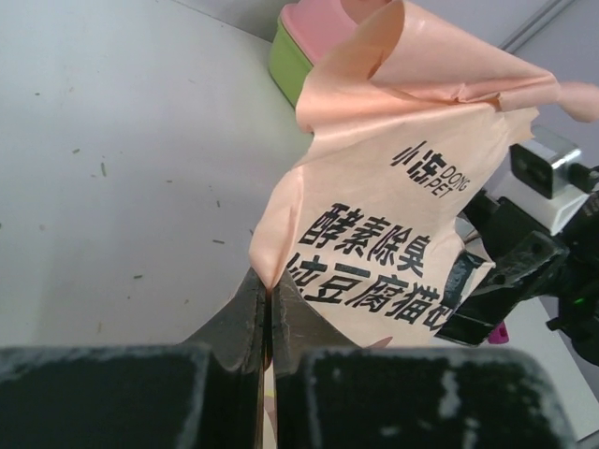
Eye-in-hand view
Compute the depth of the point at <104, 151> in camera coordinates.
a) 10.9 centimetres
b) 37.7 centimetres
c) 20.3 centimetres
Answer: b
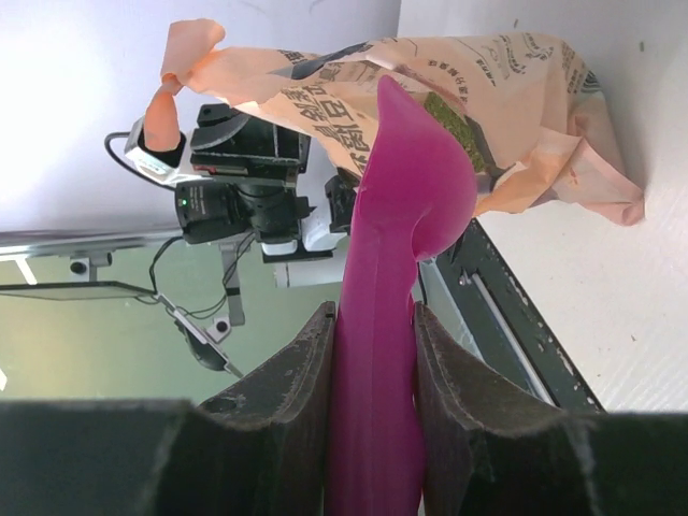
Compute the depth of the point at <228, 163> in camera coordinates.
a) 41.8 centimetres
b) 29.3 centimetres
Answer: a
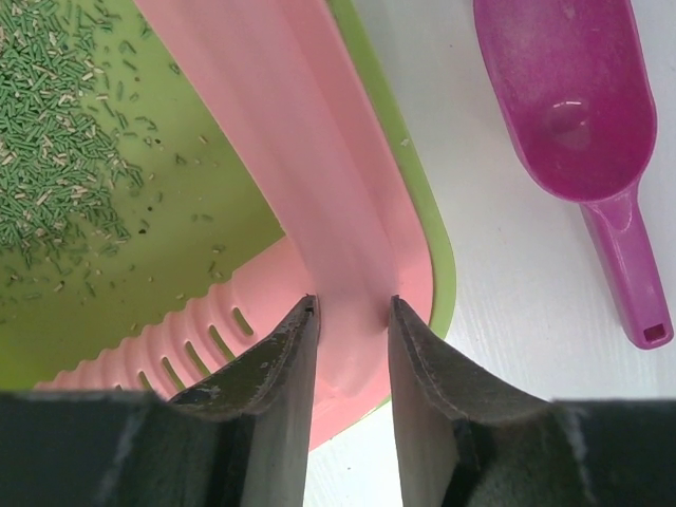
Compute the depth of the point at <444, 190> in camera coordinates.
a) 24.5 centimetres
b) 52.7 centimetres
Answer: a
